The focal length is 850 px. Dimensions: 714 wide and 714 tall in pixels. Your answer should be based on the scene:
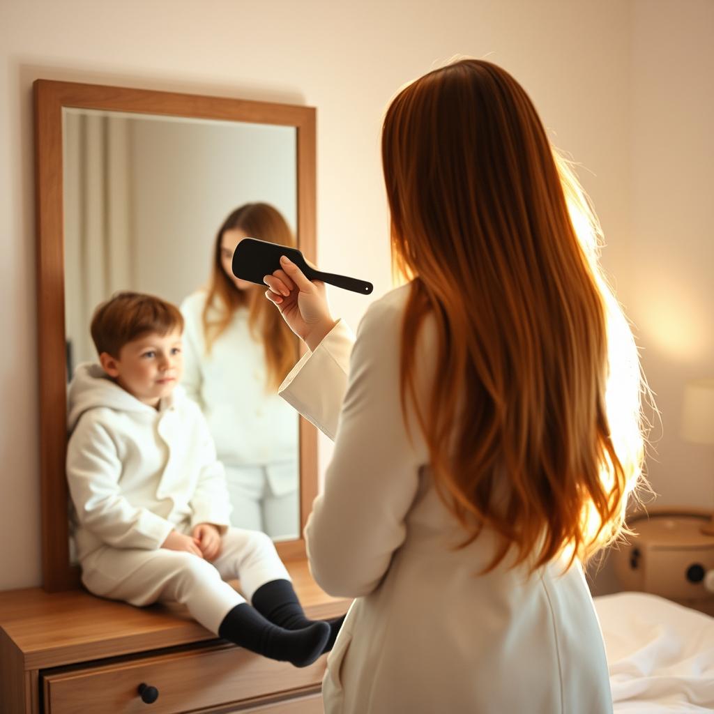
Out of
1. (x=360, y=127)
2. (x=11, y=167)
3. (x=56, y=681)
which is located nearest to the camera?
(x=56, y=681)

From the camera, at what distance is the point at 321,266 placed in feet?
7.73

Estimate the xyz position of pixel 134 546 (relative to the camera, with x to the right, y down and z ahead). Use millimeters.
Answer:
(-502, 428, 1929)

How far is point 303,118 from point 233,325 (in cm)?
58

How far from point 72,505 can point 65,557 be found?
0.13 meters

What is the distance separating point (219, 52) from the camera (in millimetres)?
2188

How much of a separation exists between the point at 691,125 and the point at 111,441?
6.53ft

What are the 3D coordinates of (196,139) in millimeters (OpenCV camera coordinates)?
(-405, -550, 2162)

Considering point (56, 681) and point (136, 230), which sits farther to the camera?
point (136, 230)

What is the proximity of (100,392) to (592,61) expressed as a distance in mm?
1868

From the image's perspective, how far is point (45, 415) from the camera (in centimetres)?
200

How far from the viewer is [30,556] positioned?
2.05m

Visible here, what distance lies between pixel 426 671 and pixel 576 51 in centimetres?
229

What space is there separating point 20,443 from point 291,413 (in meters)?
0.68

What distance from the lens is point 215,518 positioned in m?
2.09

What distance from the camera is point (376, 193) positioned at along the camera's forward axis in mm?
2434

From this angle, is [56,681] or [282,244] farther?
[282,244]

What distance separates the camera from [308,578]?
7.08 feet

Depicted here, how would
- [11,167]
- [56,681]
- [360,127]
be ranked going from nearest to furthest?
[56,681] < [11,167] < [360,127]

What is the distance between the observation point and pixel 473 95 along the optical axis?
0.94m

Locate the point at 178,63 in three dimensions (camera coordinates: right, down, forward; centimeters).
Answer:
(-45, -74, 214)

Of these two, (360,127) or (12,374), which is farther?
(360,127)

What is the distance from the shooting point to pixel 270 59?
2.25m
